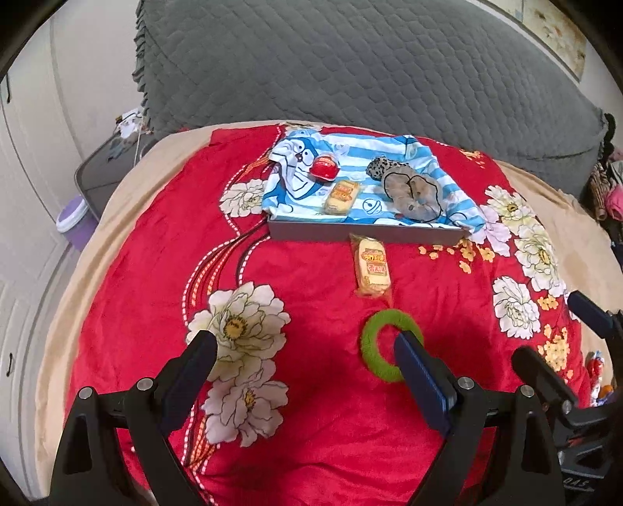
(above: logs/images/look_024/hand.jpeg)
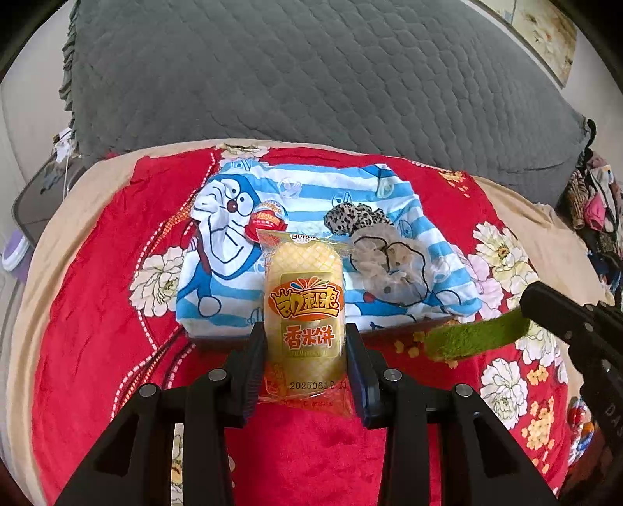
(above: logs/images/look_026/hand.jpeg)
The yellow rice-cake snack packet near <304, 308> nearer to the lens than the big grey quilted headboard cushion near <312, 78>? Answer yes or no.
yes
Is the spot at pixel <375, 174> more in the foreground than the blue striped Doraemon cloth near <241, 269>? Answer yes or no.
no
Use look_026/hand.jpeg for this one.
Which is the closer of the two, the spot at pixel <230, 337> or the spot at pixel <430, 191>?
spot at pixel <230, 337>
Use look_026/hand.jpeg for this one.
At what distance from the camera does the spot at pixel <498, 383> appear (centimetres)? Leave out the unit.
21.7
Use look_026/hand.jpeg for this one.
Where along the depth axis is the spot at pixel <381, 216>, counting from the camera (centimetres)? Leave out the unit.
32.2
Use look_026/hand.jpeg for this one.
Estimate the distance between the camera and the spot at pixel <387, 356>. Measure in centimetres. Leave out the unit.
24.9
